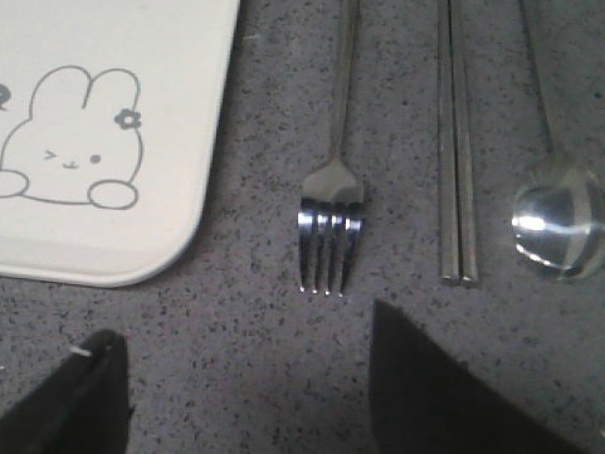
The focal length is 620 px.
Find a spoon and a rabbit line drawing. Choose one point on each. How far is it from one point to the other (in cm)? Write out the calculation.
Spoon: pixel (561, 208), depth ≈ 24.2 cm
Rabbit line drawing: pixel (74, 152), depth ≈ 26.5 cm
Difference in the image plane ≈ 19.7 cm
Depth difference = 26.5 − 24.2 = 2.3 cm
Total distance = √(difference in the image plane² + depth difference²) = √(19.7² + 2.3²) = 19.8 cm
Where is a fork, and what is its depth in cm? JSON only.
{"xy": [332, 199], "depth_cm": 24.1}
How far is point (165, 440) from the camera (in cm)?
21.2
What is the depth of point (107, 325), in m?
0.23
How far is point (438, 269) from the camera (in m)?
0.23
